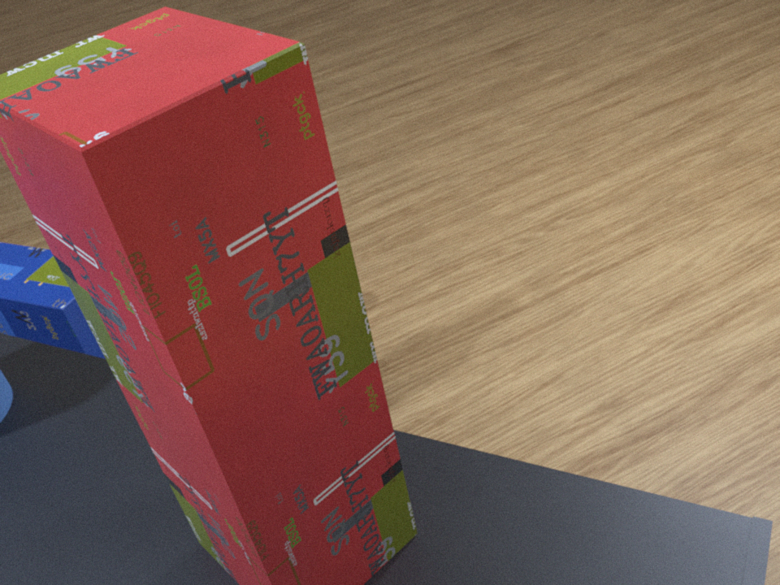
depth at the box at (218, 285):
229 millimeters.
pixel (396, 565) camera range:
344 millimeters.
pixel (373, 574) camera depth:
341 millimeters.
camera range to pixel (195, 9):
1800 millimeters.
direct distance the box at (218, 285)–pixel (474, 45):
1240 millimeters.
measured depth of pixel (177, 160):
206 millimeters.
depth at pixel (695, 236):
870 millimeters.
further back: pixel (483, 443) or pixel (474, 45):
Pixel (474, 45).
